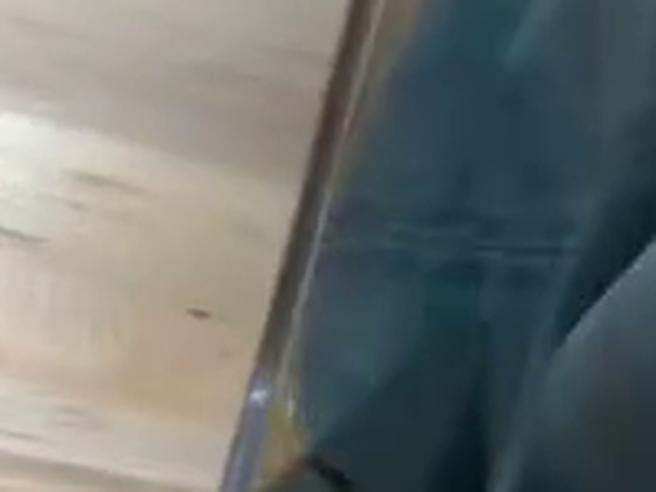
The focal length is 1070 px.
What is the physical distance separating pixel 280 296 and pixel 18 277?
0.149ft

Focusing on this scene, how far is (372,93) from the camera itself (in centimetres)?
19.6

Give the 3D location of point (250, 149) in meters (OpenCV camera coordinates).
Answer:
(-0.013, -0.018, 0.196)

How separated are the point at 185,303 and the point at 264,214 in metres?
0.02

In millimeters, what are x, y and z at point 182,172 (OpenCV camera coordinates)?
(-25, -13, 196)

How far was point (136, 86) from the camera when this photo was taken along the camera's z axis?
0.19m

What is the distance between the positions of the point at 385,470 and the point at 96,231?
0.436ft

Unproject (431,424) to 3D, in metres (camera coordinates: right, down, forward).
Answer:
(0.008, 0.013, 0.079)

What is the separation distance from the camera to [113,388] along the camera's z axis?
20.0cm

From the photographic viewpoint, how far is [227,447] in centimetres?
20.2

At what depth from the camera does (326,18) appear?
19.5 cm

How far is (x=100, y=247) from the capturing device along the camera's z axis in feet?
0.65

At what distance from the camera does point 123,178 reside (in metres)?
0.20

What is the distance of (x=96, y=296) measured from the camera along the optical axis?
198 millimetres

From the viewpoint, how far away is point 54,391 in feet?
0.65
